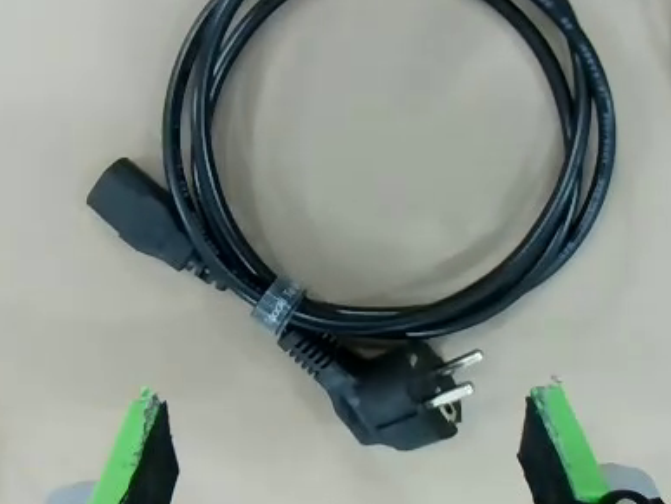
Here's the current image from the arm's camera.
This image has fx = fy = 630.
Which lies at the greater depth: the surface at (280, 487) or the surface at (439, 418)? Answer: the surface at (280, 487)
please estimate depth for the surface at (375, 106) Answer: 220 mm
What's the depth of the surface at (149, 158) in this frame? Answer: 227 mm
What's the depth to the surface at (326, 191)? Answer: 226 mm
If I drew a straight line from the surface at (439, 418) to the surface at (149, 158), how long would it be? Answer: 141 mm
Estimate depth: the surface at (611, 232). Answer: 223 mm
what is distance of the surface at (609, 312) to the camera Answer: 228 mm
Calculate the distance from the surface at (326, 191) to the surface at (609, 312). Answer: 118 mm
